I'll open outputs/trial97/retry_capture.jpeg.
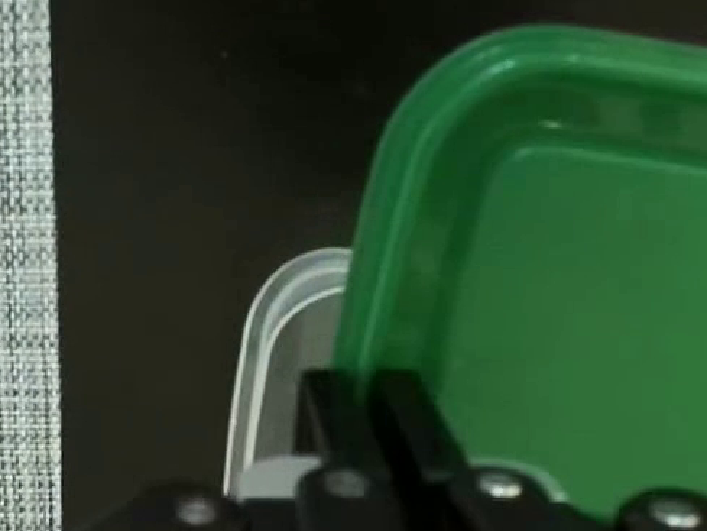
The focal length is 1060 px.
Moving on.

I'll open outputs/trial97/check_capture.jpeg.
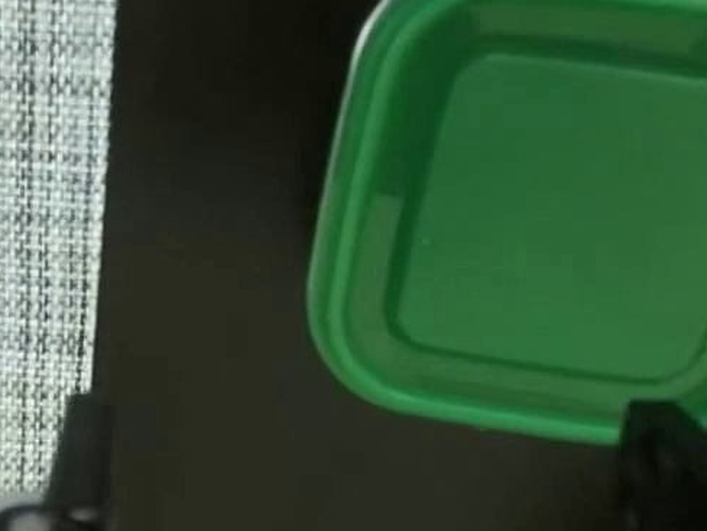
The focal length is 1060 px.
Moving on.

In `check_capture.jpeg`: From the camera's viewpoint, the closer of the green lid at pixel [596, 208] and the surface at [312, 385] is the green lid at pixel [596, 208].
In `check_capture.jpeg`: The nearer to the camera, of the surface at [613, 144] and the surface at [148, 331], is the surface at [613, 144].
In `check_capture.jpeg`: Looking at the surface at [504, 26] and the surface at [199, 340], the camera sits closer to the surface at [504, 26].
